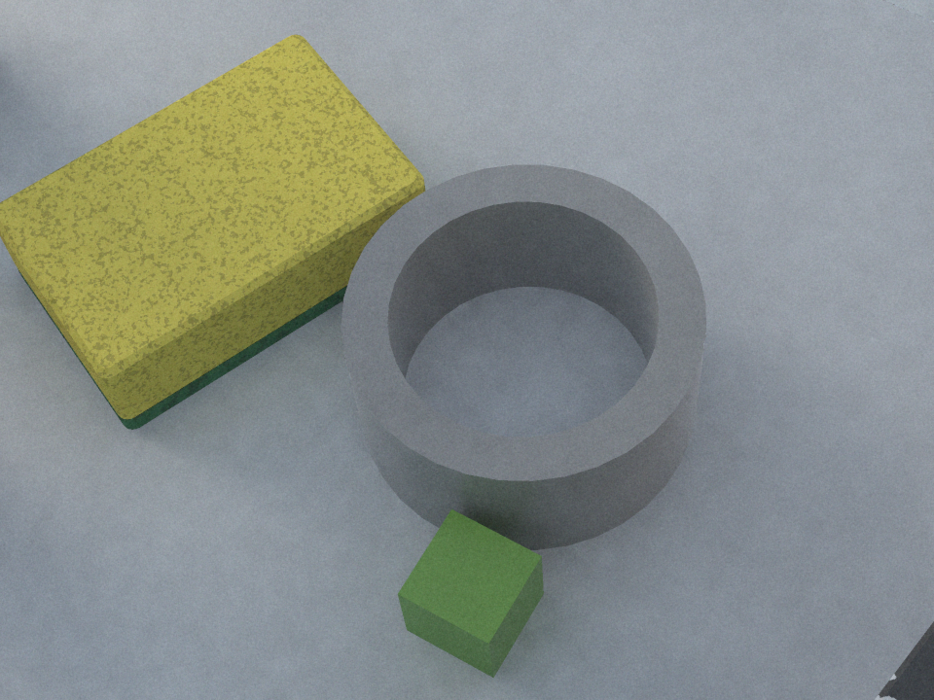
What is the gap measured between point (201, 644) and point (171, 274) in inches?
4.26

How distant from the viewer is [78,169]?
0.54 metres

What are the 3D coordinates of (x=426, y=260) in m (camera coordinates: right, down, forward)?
(-0.012, -0.026, 0.512)

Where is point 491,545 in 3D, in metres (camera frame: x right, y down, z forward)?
(0.007, 0.053, 0.477)

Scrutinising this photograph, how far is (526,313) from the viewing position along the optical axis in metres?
0.55

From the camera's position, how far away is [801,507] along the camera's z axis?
0.51 m

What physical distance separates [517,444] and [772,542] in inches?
3.43

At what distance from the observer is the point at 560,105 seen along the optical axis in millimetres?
583

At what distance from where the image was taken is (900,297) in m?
0.54

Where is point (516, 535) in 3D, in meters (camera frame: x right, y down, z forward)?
(0.014, 0.053, 0.497)

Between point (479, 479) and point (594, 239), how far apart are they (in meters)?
0.09

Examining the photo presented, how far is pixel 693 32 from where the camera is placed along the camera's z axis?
1.950 ft

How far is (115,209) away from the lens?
52.8 cm

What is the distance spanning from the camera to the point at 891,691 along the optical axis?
0.21m

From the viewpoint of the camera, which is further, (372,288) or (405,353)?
(405,353)

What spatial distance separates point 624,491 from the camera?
0.49 metres

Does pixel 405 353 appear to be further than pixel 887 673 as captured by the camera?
Yes

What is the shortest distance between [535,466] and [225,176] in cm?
14.1

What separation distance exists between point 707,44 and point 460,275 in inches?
5.11

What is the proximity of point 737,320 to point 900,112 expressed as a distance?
0.317 feet
